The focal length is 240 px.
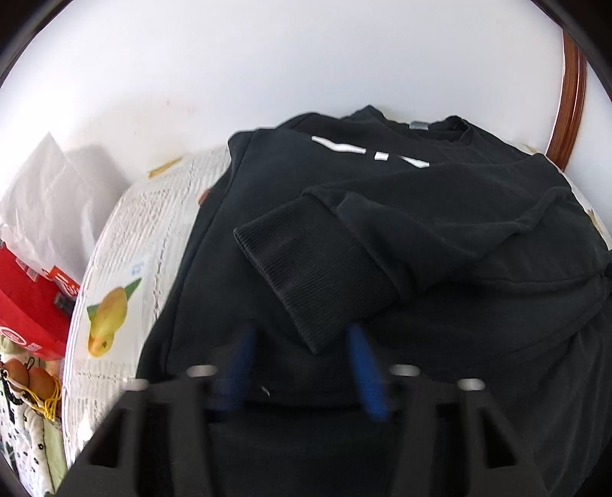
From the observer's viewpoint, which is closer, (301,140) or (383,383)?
(383,383)

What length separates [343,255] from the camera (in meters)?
0.126

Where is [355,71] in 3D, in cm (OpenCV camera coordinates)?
(7.7, -27.8, 24.9)

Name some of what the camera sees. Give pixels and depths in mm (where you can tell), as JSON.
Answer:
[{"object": "black sweater", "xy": [383, 237], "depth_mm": 125}, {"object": "ribbed cuff", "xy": [306, 282], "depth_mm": 121}, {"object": "red box", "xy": [26, 301]}]

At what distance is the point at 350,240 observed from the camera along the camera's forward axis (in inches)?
5.10

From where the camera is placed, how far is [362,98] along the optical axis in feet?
0.934

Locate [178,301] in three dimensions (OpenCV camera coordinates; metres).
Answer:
(-0.075, 0.022, 0.127)

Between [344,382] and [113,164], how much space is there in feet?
1.458

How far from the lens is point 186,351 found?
0.109m

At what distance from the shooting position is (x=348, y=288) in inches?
4.75

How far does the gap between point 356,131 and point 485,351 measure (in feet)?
0.829

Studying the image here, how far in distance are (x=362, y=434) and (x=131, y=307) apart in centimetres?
18.9

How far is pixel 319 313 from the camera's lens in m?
0.116

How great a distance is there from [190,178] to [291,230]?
202 mm

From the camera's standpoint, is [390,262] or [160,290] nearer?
[390,262]

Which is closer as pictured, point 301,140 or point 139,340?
point 139,340

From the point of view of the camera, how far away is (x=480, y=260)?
0.123m

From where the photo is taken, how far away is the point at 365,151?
21.3 centimetres
